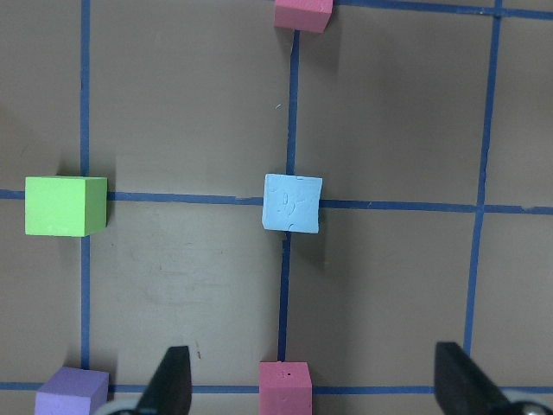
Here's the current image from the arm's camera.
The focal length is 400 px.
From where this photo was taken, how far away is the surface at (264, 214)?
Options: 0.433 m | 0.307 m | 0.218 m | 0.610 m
0.433 m
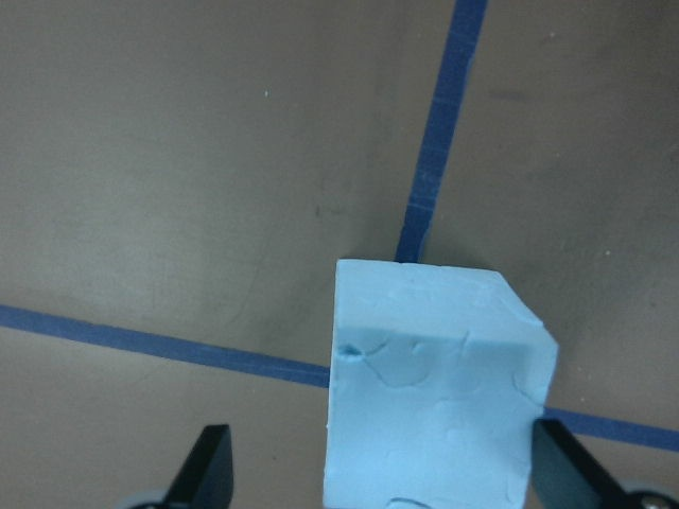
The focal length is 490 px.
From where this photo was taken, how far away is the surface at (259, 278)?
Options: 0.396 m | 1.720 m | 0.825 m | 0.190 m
0.190 m
